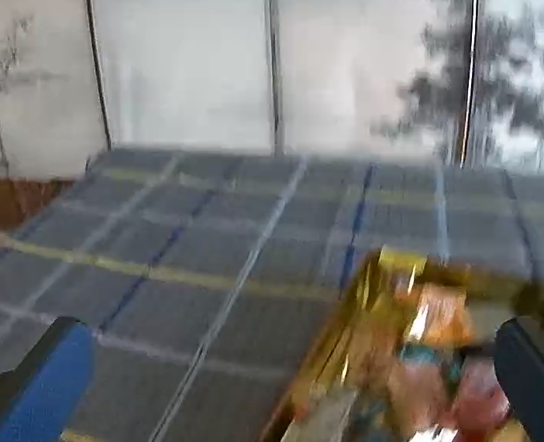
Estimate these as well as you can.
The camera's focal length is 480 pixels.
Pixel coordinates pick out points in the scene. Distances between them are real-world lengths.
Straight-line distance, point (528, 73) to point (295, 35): 0.588 metres.
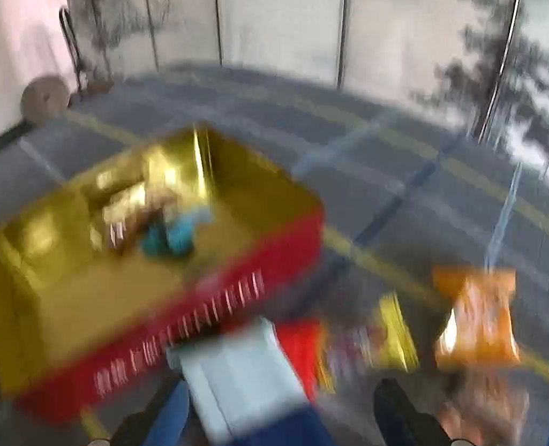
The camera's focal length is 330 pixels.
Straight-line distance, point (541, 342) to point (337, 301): 0.172 metres.
